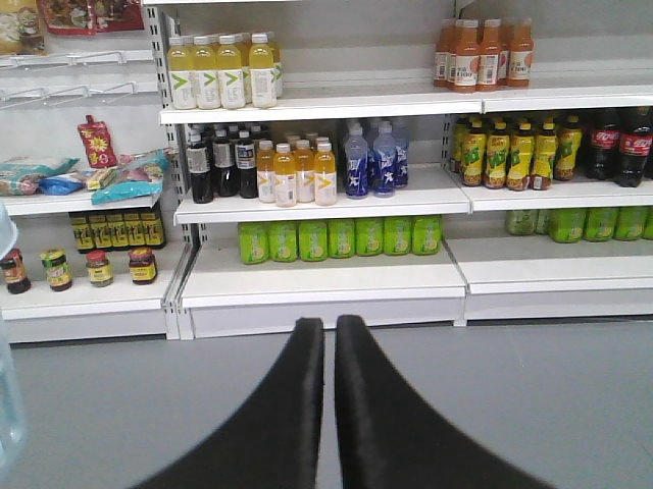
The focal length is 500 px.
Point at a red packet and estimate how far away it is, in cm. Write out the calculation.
Position in the image: (96, 138)
Edge pixels: (85, 145), (109, 137)
Apparent size = √((109 − 85)² + (145 − 137)²) = 25 px
Actual size ≈ 8.2 cm
Distance = focal length × actual size / apparent size = 500 × 8.2 / 25 = 164.0 cm
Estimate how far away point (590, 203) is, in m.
1.532
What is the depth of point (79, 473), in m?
1.203
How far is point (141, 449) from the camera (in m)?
1.261
